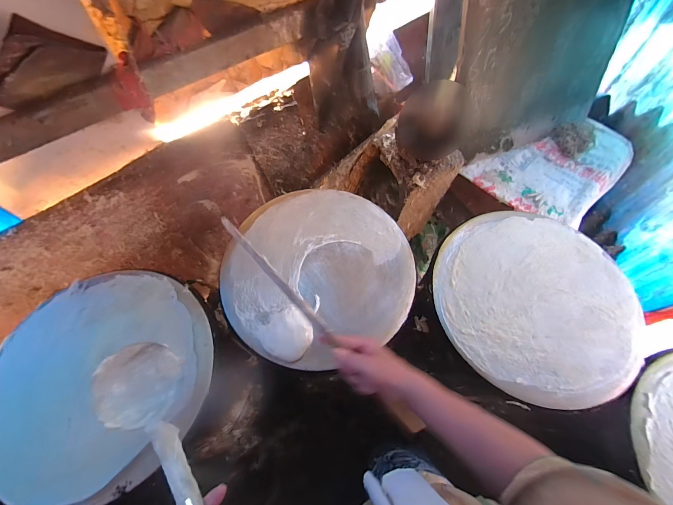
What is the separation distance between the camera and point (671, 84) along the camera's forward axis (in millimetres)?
805

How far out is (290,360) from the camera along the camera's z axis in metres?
0.53

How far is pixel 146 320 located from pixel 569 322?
764 millimetres

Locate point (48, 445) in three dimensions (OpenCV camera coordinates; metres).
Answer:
(-0.440, 0.295, 0.471)

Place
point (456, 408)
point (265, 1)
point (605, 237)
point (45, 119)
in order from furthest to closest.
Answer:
point (605, 237), point (265, 1), point (45, 119), point (456, 408)

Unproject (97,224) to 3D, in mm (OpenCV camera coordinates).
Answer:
(-549, -65, 706)

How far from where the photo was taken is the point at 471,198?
3.144 ft

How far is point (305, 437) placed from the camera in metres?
1.19

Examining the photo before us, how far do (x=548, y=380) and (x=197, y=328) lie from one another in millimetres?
614

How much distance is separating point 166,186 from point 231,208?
0.23m

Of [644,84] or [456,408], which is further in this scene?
[644,84]

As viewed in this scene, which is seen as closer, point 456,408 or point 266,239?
point 456,408

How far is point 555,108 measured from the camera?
890 mm

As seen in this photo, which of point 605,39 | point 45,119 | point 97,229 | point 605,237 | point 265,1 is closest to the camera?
point 45,119

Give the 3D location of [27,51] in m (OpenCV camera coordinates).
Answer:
(-0.394, -0.255, 0.392)

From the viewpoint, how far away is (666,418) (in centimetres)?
51.8

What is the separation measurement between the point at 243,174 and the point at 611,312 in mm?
878

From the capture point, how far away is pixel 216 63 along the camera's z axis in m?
0.56

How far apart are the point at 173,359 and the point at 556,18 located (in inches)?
41.12

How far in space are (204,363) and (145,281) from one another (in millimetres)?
208

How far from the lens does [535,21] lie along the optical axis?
2.283ft

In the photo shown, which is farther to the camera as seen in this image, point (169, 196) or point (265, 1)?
point (169, 196)

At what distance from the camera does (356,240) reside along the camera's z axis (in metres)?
0.63
